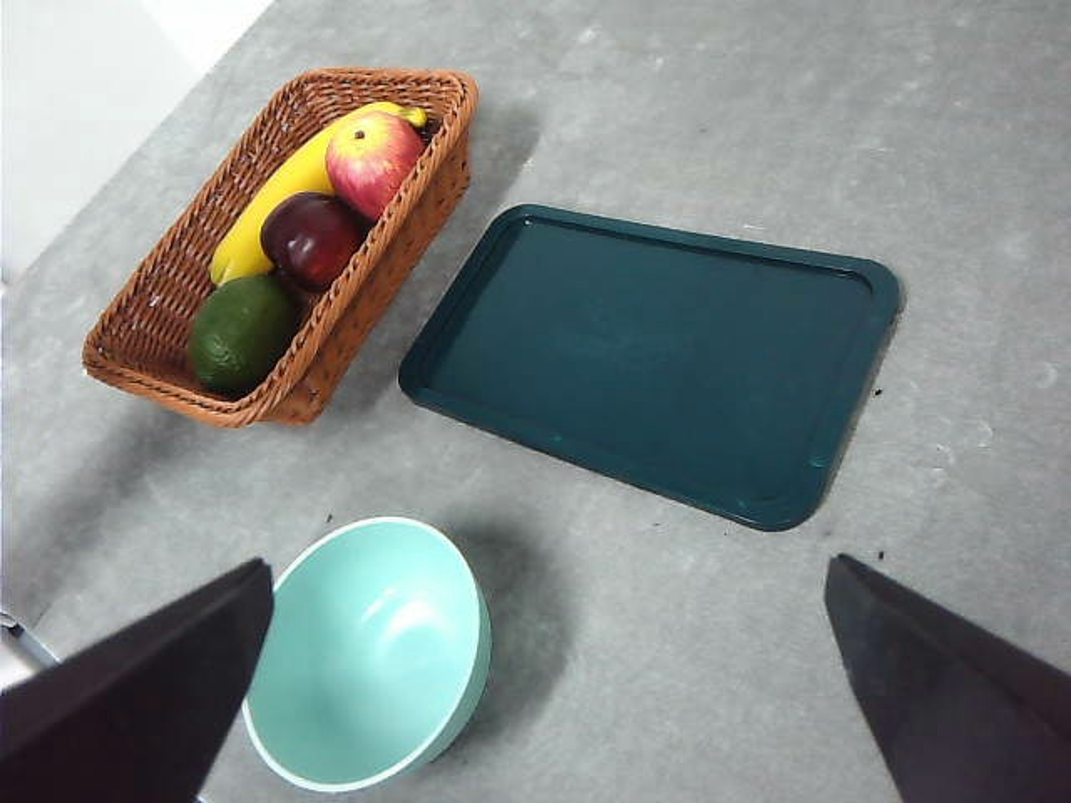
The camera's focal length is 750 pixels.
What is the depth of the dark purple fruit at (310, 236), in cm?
50.0
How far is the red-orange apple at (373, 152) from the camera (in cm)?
51.0
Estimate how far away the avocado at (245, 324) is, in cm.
47.2
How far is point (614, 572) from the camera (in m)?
0.376
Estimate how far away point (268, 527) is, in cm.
46.4
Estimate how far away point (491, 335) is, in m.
0.478
